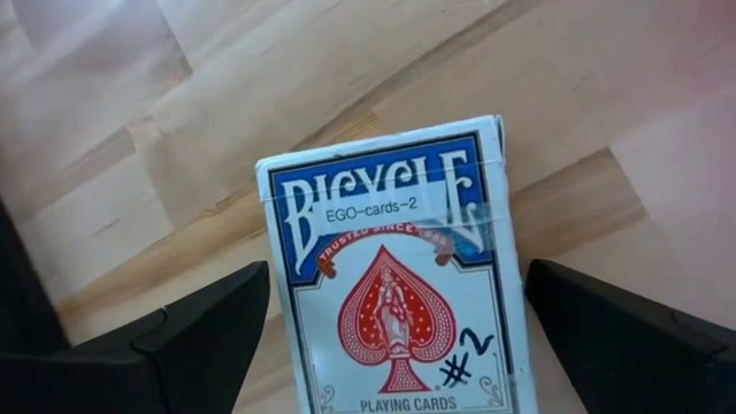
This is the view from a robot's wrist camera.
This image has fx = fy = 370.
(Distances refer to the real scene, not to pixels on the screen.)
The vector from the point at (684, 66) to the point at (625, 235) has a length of 4.2 centimeters.
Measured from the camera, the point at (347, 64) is 10.7 centimeters away.
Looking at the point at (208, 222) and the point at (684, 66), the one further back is the point at (208, 222).
